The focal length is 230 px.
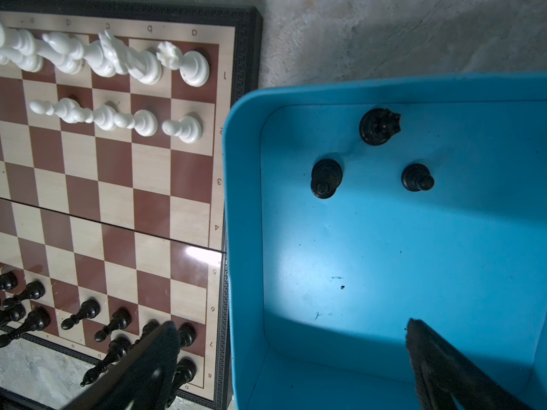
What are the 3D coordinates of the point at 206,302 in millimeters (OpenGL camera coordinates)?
(-51, -70, -184)

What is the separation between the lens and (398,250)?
0.148 metres

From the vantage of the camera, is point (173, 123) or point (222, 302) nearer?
point (173, 123)

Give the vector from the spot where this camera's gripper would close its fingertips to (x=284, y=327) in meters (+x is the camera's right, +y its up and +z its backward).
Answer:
(0.003, -0.042, -0.090)

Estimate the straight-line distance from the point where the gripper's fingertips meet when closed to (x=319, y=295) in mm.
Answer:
82

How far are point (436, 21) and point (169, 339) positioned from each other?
189 millimetres

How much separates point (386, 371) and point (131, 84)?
26.3 centimetres

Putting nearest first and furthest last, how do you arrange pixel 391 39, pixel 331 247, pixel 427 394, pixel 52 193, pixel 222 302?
1. pixel 427 394
2. pixel 391 39
3. pixel 331 247
4. pixel 222 302
5. pixel 52 193

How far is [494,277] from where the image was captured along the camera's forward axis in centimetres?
13.5

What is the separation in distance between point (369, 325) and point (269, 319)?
0.250 ft

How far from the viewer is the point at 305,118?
5.72 inches

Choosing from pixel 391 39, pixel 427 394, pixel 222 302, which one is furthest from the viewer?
pixel 222 302

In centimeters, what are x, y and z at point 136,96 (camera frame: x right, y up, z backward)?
(-9.1, 6.8, -16.2)

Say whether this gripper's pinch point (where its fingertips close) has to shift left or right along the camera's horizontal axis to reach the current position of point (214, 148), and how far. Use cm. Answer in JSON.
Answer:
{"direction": "left", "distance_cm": 4.4}

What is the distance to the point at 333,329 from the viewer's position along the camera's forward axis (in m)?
0.174

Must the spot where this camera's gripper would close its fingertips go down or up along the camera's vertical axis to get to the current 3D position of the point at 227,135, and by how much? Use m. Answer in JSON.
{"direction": "up", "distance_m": 0.078}

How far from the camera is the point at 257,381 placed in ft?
0.542

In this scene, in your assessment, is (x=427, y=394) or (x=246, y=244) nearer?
(x=427, y=394)

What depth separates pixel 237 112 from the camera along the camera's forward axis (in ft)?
0.331

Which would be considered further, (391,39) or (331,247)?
(331,247)

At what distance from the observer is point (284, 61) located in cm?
14.4

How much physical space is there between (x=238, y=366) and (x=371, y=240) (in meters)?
0.109

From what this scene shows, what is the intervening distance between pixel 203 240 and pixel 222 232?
16 millimetres

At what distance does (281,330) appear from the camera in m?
0.186

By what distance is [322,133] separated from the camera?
0.144 meters

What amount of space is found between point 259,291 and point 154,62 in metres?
0.159

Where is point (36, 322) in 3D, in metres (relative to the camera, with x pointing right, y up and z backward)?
(-0.218, -0.102, -0.233)
